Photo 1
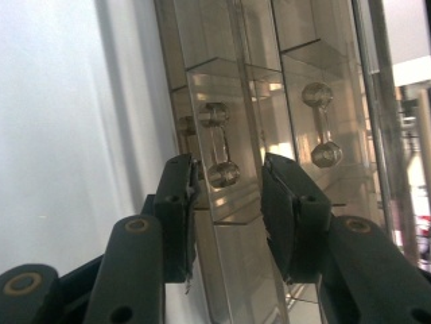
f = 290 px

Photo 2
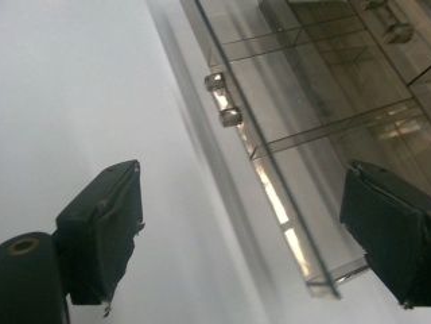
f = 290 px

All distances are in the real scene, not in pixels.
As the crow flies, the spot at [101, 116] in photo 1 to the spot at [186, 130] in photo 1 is 5.1 cm.
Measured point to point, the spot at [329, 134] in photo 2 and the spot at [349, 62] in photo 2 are 8.2 cm apart.
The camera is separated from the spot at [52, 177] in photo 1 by 11.8 cm.
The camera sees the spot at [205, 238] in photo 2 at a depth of 17.7 cm.
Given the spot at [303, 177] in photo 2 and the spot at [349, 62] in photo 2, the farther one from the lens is the spot at [349, 62] in photo 2.
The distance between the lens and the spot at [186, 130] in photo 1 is 17.2 cm.
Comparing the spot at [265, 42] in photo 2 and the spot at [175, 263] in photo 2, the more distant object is the spot at [265, 42] in photo 2.
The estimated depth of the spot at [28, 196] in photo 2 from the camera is 16.6 cm.
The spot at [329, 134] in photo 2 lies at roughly 22.7 cm from the camera.
